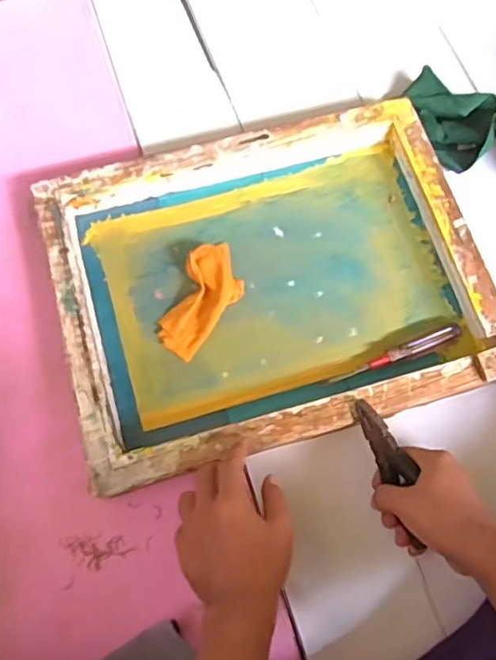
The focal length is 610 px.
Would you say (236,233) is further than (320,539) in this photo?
Yes

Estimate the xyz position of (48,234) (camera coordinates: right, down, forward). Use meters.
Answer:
(-0.218, -0.105, 0.672)

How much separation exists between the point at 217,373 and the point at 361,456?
17.5cm

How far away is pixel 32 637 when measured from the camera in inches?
22.66

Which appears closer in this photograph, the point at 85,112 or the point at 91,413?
the point at 91,413

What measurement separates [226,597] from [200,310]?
0.299 m

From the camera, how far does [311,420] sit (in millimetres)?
603

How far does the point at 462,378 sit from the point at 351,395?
0.117 meters

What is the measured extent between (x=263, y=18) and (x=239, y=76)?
0.103 metres

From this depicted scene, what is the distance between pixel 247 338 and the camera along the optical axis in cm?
67.4

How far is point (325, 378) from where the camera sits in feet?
2.136

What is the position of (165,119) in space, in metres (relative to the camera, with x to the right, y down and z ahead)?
(-0.103, -0.267, 0.769)

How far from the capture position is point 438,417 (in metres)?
0.660

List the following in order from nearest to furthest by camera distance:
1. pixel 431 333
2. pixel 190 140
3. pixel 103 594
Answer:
pixel 103 594 < pixel 431 333 < pixel 190 140

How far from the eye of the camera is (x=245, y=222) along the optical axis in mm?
718

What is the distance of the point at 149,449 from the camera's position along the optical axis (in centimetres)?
60.4

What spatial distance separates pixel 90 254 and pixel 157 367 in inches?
6.33

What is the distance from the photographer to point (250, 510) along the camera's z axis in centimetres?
52.1

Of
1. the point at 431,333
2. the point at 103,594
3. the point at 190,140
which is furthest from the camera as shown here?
the point at 190,140

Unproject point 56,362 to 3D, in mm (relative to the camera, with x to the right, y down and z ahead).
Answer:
(-209, 36, 675)

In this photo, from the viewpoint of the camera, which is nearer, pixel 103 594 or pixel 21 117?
pixel 103 594

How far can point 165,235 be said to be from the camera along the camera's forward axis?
28.29 inches

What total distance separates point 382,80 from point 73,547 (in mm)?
659
